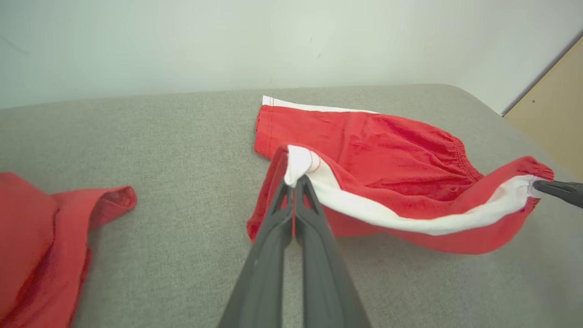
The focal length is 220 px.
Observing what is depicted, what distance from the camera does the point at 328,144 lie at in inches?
11.68

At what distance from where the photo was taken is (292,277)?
0.187m

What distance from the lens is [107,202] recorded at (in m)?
0.179

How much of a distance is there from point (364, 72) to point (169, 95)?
525mm

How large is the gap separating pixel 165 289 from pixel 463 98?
0.708 m

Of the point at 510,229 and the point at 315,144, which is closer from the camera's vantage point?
the point at 510,229

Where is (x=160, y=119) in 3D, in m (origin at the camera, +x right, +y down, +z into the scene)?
(-0.168, -0.049, 0.289)

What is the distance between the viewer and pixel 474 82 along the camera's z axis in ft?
2.861

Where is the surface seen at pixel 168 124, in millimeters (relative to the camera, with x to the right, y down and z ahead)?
(-153, -42, 283)

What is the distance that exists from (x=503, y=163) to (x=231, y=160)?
1.479ft

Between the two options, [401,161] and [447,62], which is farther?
[447,62]

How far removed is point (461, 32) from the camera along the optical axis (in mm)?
647

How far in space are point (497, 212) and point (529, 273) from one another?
0.163 meters

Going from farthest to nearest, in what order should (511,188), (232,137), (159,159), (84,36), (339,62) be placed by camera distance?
(339,62)
(84,36)
(232,137)
(159,159)
(511,188)

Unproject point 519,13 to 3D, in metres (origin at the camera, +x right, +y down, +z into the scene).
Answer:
(0.746, -0.465, 0.666)

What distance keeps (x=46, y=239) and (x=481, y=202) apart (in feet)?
1.143

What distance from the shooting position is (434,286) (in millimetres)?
212

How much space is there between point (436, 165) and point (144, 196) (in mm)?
352

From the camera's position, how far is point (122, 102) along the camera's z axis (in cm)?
31.3

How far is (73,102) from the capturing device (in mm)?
299

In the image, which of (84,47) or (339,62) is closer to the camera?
(84,47)

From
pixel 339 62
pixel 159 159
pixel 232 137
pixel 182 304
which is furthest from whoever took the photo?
pixel 339 62

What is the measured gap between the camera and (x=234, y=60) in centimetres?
48.2
